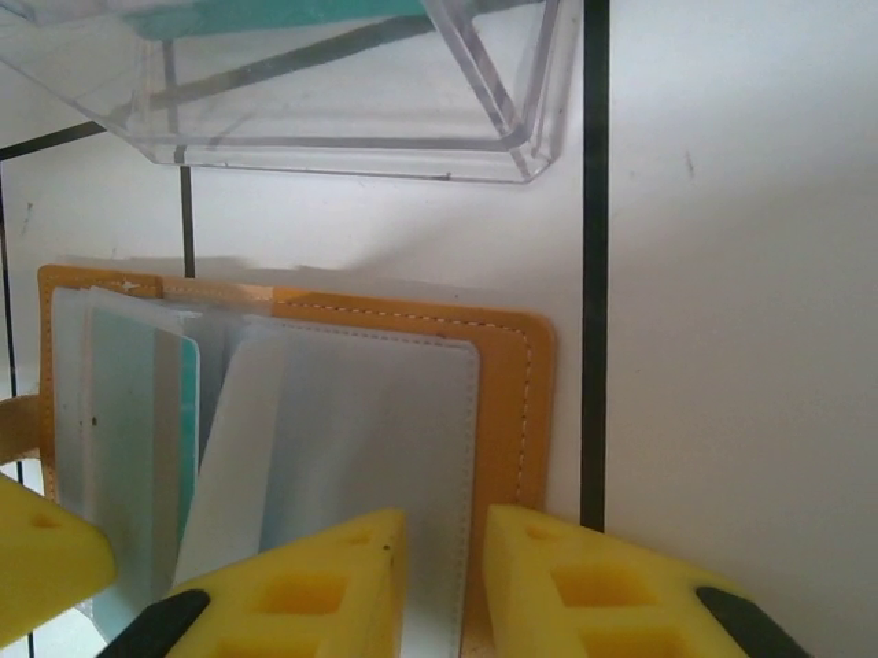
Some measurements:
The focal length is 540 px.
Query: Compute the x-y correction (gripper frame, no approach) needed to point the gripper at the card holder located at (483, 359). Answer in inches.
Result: Go 0.2 inches to the right and 1.1 inches up.
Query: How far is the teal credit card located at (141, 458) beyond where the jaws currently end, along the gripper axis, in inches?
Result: 1.2 inches.
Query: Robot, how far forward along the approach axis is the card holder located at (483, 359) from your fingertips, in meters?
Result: The card holder located at (483, 359): 0.012 meters.
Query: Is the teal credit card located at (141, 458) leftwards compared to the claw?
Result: Yes
